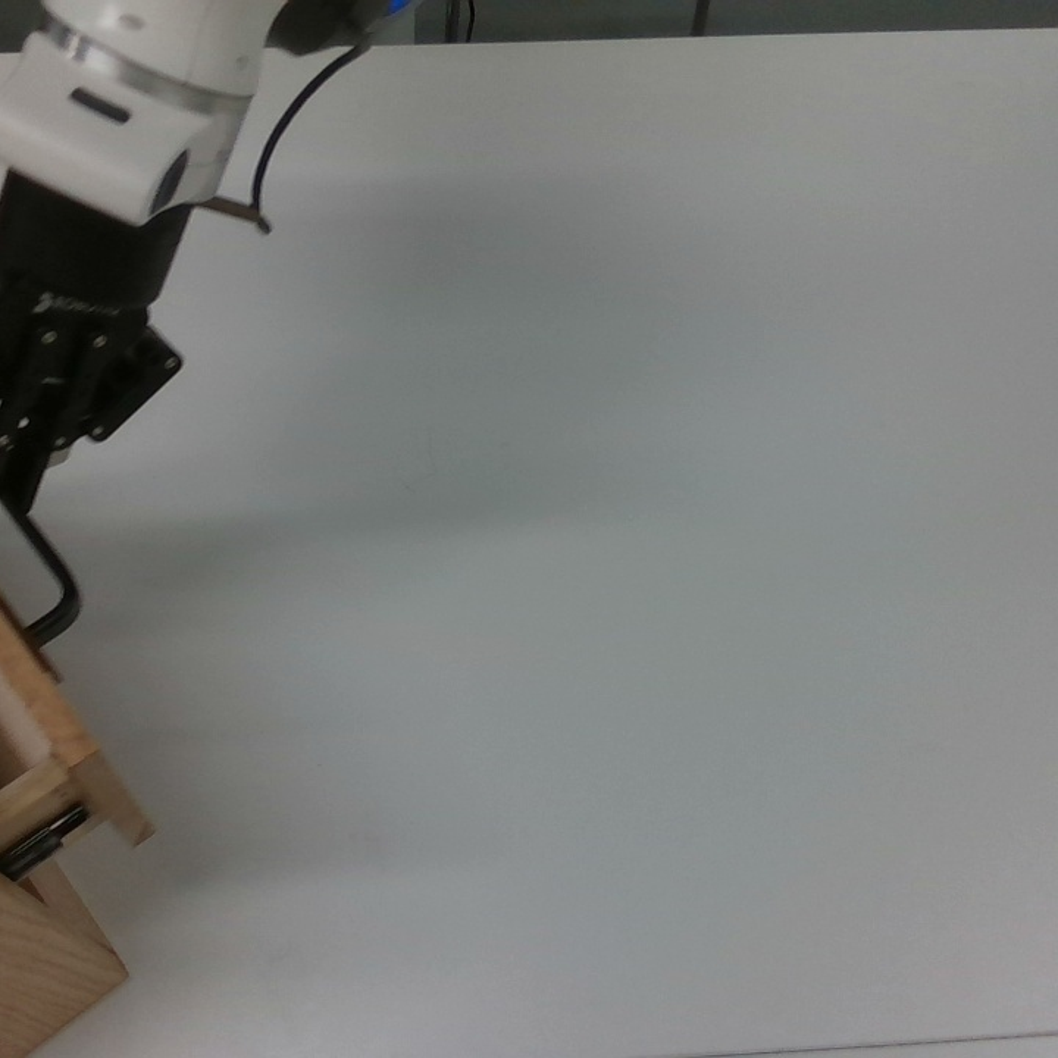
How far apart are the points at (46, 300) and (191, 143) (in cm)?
10.6
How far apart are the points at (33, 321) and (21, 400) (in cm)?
3.7
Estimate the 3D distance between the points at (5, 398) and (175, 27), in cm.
18.1
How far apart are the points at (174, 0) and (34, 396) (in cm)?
18.4
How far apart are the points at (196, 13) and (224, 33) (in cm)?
1.3
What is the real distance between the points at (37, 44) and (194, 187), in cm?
7.8
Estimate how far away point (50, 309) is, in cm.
55.9
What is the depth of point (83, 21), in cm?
48.5
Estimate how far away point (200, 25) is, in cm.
48.6
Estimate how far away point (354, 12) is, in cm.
59.4
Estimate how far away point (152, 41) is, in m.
0.48
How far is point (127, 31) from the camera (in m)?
0.48
